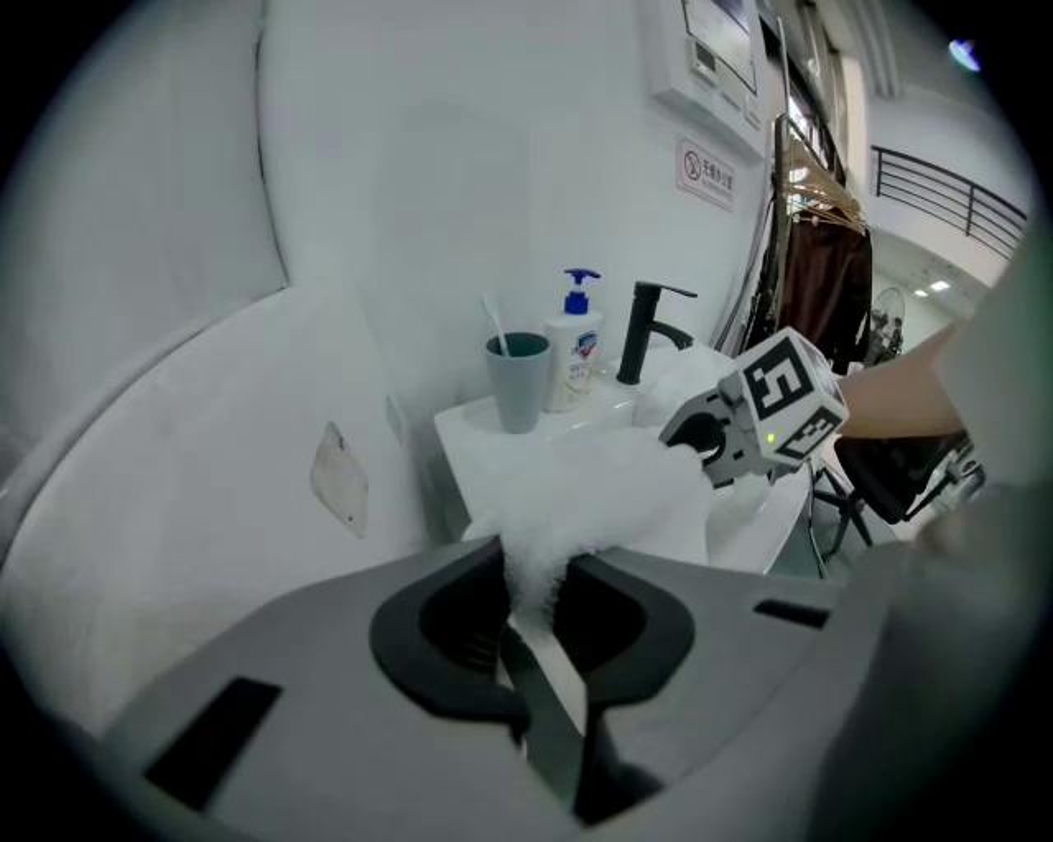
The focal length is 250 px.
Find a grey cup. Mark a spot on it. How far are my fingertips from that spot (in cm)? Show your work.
Where the fingertips would meet: at (537, 528), depth ~ 11.0 cm
Grey cup: at (517, 375), depth ~ 27.1 cm
Ahead = object depth - fingertip depth = 27.1 - 11.0 = 16.1 cm
Right of the fingertips ~ -1.1 cm
Down from the fingertips ~ -9.7 cm
Total distance = sqrt(ahead**2 + right**2 + down**2) = sqrt(16.1**2 + (-1.1)**2 + (-9.7)**2) = 18.8 cm
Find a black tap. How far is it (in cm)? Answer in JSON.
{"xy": [645, 296], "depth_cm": 34.2}
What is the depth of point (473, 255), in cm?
30.5
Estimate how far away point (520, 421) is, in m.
0.33
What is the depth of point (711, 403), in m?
0.22
